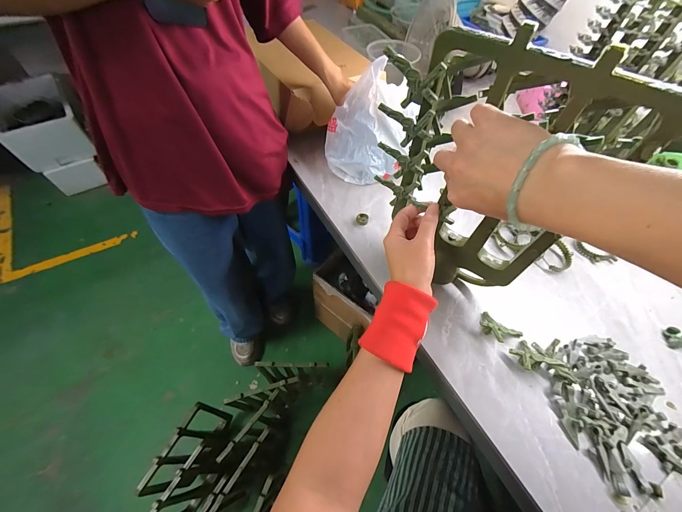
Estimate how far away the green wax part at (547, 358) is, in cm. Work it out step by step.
Opposite edges: (509, 352), (573, 372)
Real size ≈ 9.5 cm
Size in the image = √((573 - 509)² + (372 - 352)²) = 67 px
Focal length ≈ 290 px
Distance from the camera = focal length · real size / size in the image = 290 · 9.5 / 67 = 41.1 cm
